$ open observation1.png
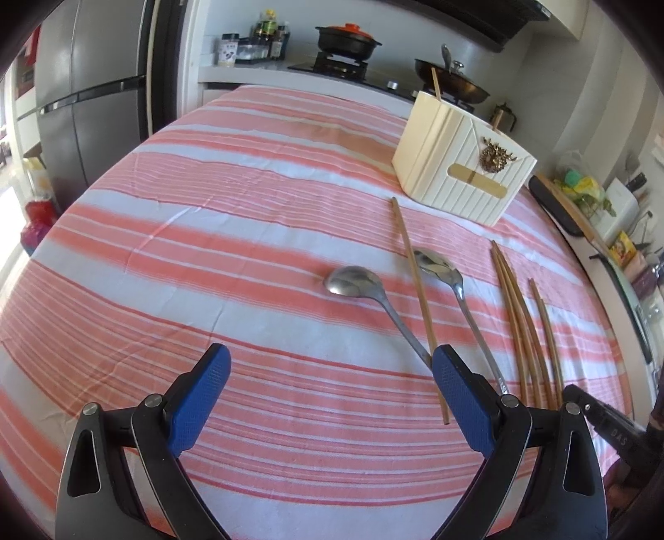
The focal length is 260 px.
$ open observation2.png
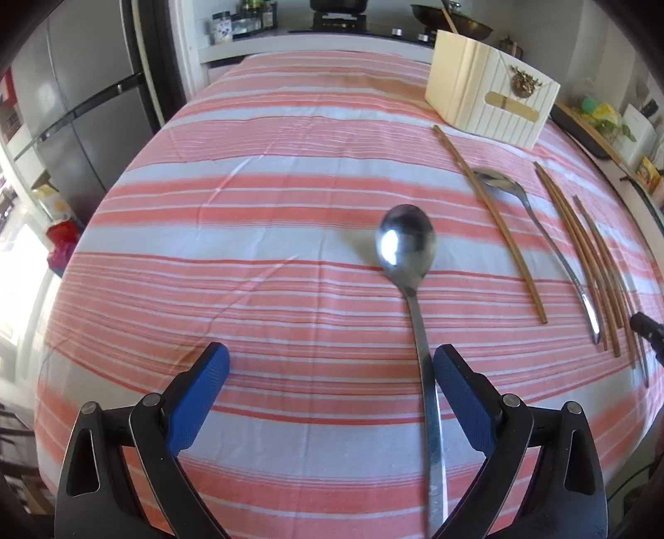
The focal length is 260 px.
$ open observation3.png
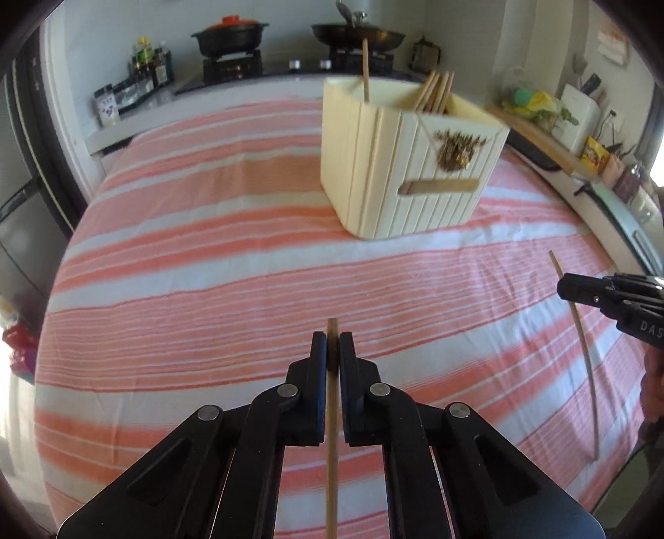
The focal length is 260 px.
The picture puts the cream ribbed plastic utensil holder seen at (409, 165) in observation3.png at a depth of 17.7 centimetres.
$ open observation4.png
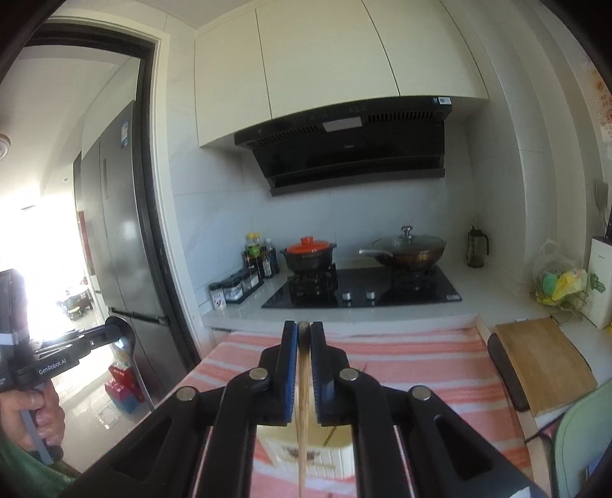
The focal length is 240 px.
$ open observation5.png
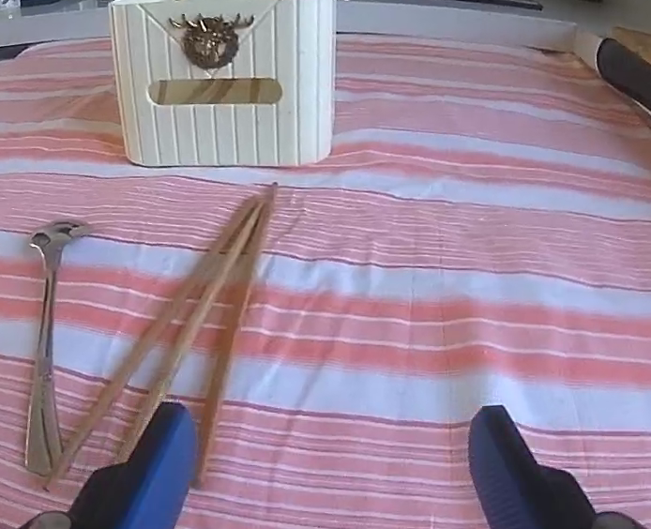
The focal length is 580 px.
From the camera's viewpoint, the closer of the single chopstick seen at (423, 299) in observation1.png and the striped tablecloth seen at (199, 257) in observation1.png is the striped tablecloth.
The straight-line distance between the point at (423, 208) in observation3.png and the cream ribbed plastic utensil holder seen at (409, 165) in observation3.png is 5.5 centimetres.
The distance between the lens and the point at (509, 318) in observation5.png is 27.6 centimetres.
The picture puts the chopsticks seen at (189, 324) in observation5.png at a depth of 26.4 centimetres.
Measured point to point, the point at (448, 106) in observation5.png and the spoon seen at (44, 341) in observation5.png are 41.3 centimetres apart.
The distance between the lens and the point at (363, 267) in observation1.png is 19.8 centimetres.
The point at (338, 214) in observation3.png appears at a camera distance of 25.0 centimetres.
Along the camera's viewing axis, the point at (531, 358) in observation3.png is 16.9 centimetres out.
